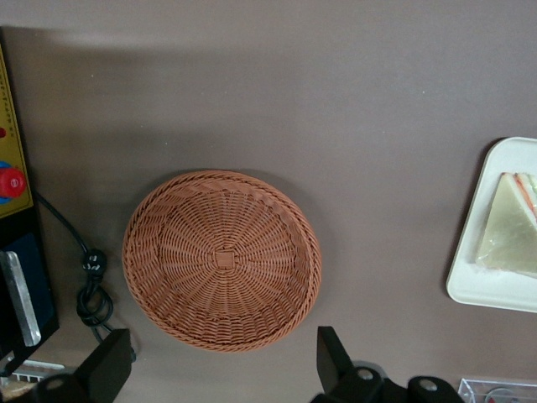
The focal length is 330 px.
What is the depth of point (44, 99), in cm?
47.3
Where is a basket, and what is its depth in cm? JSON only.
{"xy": [222, 253], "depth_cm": 50.8}
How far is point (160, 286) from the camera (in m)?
0.527
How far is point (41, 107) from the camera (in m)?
0.476
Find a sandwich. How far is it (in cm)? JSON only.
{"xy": [508, 247], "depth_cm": 49.2}
